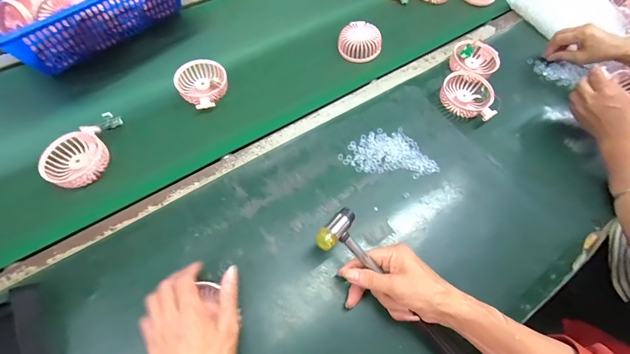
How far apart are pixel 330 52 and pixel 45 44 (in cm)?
57.8

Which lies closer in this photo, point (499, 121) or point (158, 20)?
point (499, 121)

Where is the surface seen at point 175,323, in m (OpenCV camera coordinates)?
(-0.147, 0.155, 0.316)

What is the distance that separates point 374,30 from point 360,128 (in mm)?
228

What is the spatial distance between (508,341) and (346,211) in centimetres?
22.2

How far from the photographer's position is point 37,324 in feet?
1.15

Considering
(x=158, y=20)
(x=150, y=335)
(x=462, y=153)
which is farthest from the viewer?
(x=158, y=20)

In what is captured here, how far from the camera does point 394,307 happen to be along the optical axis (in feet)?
1.16

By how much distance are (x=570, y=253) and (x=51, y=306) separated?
708 mm

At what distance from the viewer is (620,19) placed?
0.66 meters

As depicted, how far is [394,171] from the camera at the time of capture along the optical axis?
0.49 m

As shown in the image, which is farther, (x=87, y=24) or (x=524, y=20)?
(x=524, y=20)

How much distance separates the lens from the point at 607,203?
0.48m

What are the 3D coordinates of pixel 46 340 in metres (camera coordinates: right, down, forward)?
(-0.314, 0.191, 0.349)

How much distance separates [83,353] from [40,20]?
0.50m

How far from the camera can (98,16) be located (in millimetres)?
531

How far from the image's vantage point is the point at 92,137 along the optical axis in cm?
47.1

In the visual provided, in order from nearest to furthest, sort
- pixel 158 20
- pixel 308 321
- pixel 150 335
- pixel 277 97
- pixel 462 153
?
1. pixel 150 335
2. pixel 308 321
3. pixel 462 153
4. pixel 158 20
5. pixel 277 97

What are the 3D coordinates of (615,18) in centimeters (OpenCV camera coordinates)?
(67.1, -35.4, 66.6)

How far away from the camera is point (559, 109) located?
57.4cm

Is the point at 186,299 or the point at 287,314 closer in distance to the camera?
the point at 186,299

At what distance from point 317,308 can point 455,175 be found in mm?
305

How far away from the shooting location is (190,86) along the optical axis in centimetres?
54.3
